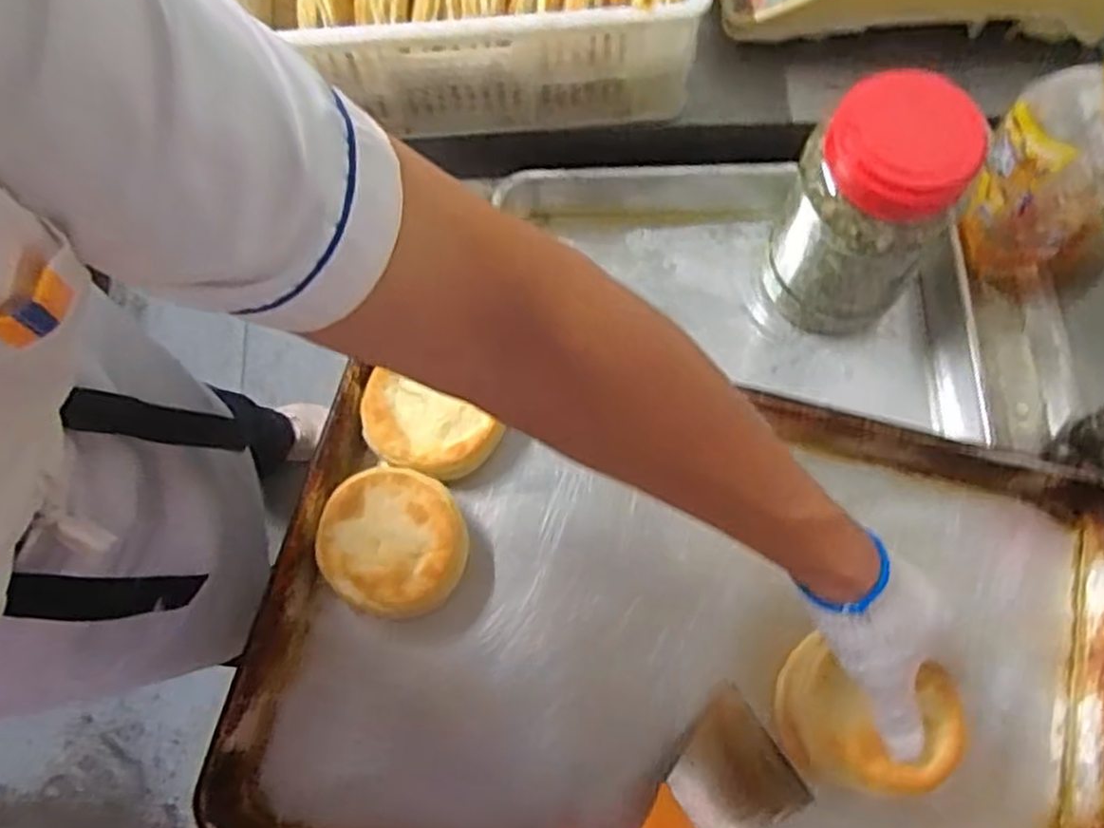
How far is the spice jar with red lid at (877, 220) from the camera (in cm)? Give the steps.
Endpoints: (939, 73), (799, 330)
Real size ≈ 22.9 cm
Size in the image = sqrt((939 - 799)^2 + (330 - 73)^2) = 293 px
Focal length ≈ 740 px
Depth = focal length * real size / size in the image = 740 * 22.9 / 293 = 57.8 cm
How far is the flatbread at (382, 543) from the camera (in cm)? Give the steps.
Endpoints: (314, 542), (470, 542)
Real size ≈ 11.6 cm
Size in the image = 470 - 314 = 156 px
Depth = focal length * real size / size in the image = 740 * 11.6 / 156 = 55.0 cm
